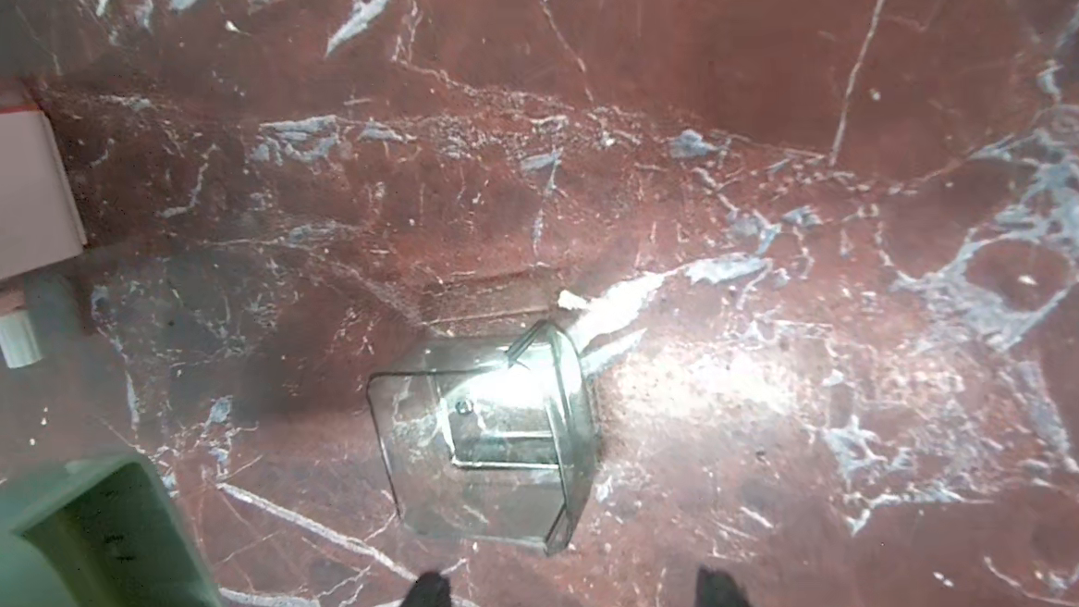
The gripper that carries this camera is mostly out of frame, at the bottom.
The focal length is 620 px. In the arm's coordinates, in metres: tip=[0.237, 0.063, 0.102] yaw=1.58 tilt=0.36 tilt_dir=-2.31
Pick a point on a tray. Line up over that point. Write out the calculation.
Tray: pixel (490, 439)
Where the gripper would land: (658, 364)
Gap right in the picture ≈ -0.054 m
Gap up in the picture ≈ -0.032 m
Picture right, in the arm's axes = (cos(yaw), sin(yaw)) = (cos(1.58), sin(1.58)) = (-0.009, 1.000)
Picture up, in the arm's axes = (-sin(yaw), cos(yaw)) = (-1.000, -0.009)
Move = gap right * picture right + gap up * picture up = -0.054 * (-0.009, 1.000) + (-0.032) * (-1.000, -0.009) = (0.032, -0.054) m
New position = tip + move = (0.237, 0.063) + (0.032, -0.054) = (0.269, 0.009) m
Length of the move = sqrt(0.032^2 + (-0.054)^2) = 0.063 m
Lined up to begin with (within 0.02 m)? 0.063 >= 0.02, so no
